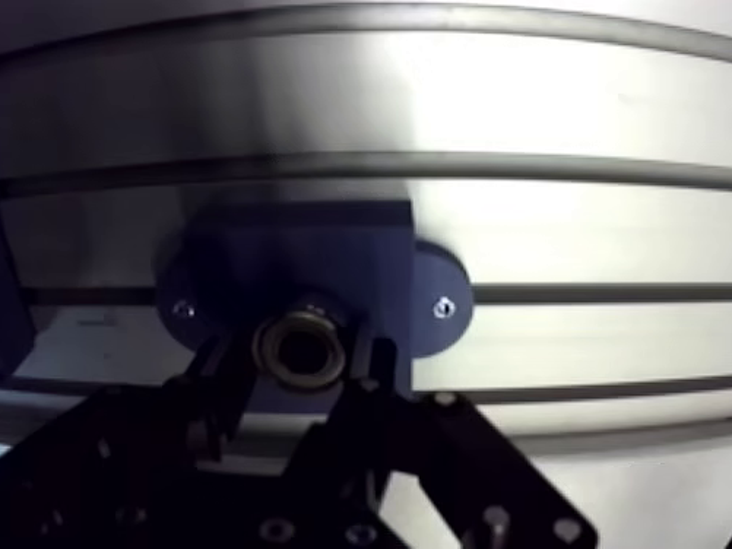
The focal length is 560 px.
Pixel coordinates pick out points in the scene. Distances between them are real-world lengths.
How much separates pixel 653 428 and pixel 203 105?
24.0 centimetres

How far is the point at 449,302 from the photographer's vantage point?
7.80 inches

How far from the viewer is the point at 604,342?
0.214 m

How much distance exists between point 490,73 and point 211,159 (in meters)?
0.100

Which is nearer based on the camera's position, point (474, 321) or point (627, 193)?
point (627, 193)

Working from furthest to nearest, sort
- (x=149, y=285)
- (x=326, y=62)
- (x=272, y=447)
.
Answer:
1. (x=272, y=447)
2. (x=149, y=285)
3. (x=326, y=62)

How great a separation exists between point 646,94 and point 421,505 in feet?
0.666

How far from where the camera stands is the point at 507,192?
0.616 feet

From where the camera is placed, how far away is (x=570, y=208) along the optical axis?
18.9 cm

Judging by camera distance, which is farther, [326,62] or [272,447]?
[272,447]

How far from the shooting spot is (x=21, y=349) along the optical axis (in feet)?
0.688

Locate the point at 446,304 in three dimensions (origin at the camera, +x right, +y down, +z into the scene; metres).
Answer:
(0.029, 0.011, 0.201)

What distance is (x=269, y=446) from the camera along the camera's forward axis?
0.800 feet

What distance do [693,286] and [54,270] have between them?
0.878 feet

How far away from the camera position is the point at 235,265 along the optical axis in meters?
0.177

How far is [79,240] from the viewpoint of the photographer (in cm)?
20.2

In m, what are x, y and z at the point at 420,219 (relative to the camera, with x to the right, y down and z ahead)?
(0.019, -0.019, 0.194)

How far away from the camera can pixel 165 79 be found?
6.82 inches

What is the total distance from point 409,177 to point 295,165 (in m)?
0.039

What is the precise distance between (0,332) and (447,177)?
7.40 inches

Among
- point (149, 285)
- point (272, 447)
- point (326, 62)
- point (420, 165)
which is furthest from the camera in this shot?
point (272, 447)

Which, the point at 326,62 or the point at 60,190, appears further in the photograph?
the point at 60,190

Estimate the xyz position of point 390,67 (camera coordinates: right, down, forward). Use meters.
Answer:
(0.007, -0.066, 0.170)
